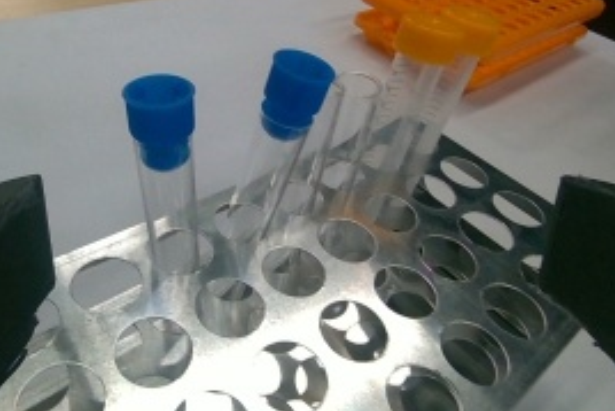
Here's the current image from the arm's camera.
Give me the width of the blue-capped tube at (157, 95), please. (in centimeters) ~1.4 centimeters.
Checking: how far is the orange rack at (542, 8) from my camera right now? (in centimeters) ~44.4 centimeters.
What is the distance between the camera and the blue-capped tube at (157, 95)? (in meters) ~0.113 meters.
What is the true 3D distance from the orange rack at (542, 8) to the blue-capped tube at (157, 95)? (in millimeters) ~461 millimeters.
